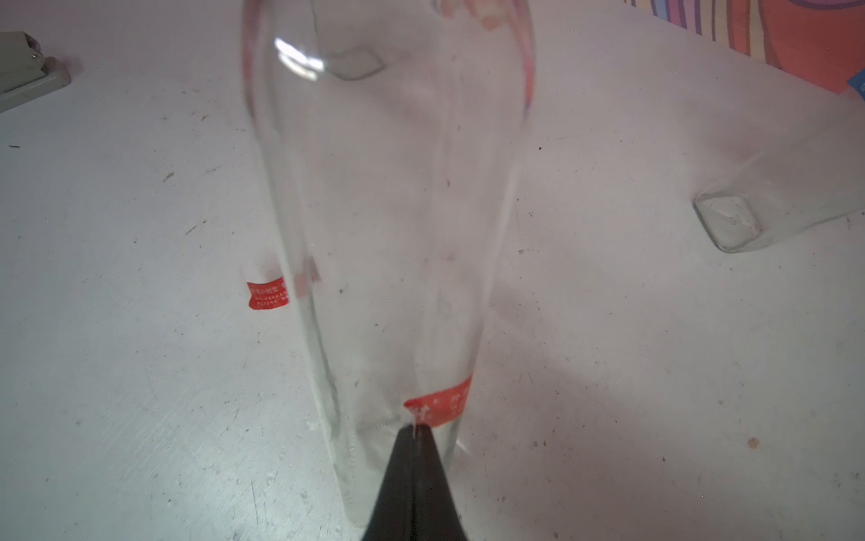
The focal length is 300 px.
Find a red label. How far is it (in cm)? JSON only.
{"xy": [268, 297], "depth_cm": 22.1}
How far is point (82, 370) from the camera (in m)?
0.202
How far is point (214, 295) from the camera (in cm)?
22.3
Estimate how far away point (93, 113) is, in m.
0.279
